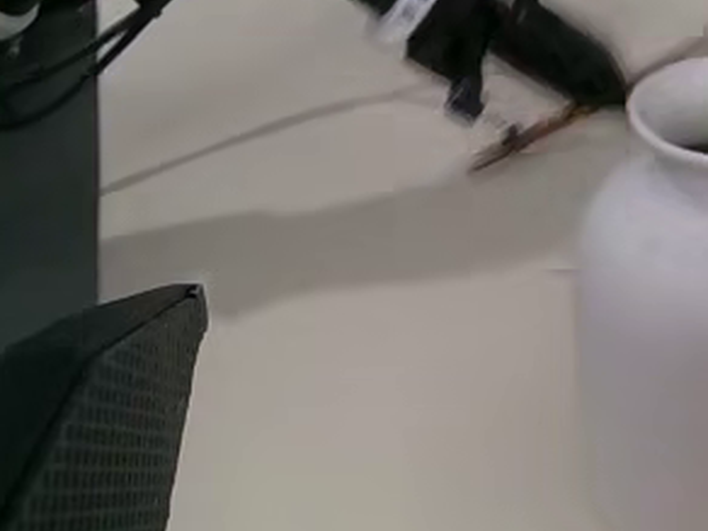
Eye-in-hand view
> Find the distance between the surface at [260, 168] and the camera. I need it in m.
Around 0.471 m.
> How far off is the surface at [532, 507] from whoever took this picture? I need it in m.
About 0.296 m from the camera.
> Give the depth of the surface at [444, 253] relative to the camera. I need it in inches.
Maybe 15.4 in.
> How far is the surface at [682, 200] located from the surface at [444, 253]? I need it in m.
About 0.181 m, straight-line.
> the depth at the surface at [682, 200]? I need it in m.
Close to 0.215 m.
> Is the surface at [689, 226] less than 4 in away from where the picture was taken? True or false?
False
